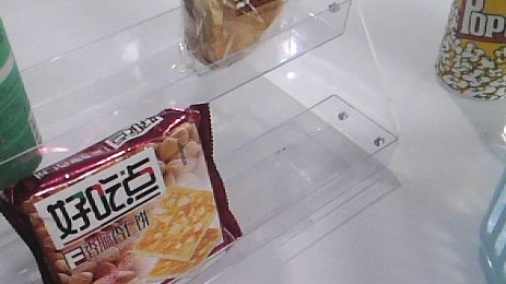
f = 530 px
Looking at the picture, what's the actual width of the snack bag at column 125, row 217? 13cm wide.
